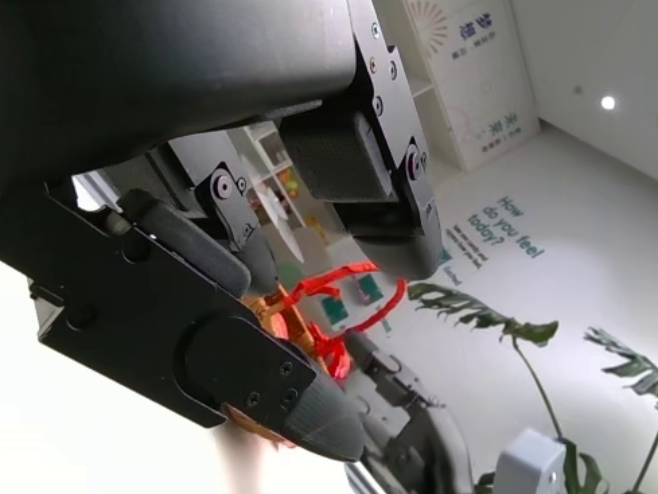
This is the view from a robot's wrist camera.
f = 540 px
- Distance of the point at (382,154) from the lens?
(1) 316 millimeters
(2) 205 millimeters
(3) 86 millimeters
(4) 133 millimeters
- 4
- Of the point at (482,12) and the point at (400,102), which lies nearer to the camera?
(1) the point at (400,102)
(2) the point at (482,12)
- 1
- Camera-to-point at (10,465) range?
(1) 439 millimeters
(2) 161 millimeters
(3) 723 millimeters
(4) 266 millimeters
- 4
